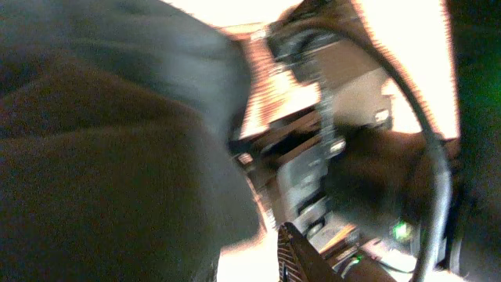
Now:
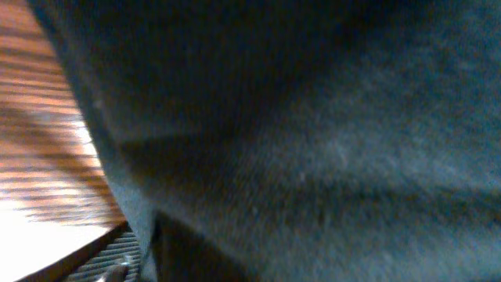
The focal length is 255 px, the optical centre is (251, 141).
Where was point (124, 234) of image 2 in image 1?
on the gripper
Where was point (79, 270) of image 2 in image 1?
on the gripper
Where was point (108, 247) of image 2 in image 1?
on the gripper
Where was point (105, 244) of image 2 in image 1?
on the gripper
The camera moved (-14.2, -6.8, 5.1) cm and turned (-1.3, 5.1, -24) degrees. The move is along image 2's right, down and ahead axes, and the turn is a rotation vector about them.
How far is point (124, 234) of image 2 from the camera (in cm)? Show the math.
Same point in image 1: it moves with the camera, so can't triangulate
Depth ≈ 8.1 cm
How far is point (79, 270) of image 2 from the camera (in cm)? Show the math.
Same point in image 1: it moves with the camera, so can't triangulate
Depth ≈ 6.0 cm
